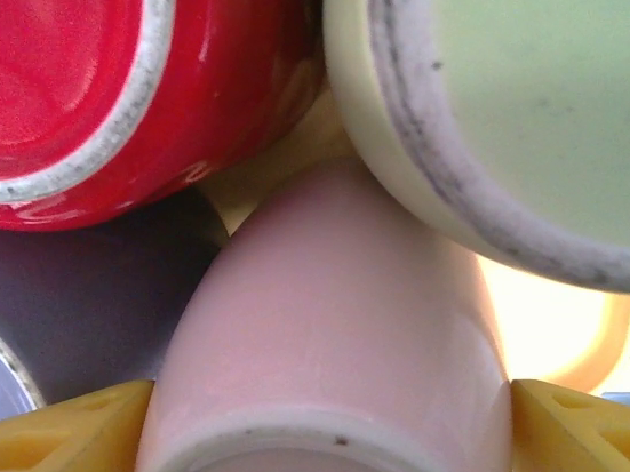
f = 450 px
[request] pixel <563, 298> further than 40 cm from cam
[reply] No
[request] Am I right that pixel <185, 62> is closer to the camera than pixel <400, 221>, or not?
[reply] Yes
[request] 12 cm — is the crowding red mug at <68, 70> closer than that to the camera?
[reply] Yes
[request] Identify the one closer to the camera: pixel <84, 392> or pixel <7, 129>.
[reply] Pixel <7, 129>
[request] What is the depth value of the pink mug at <331, 297>?
[reply] 7.0 cm
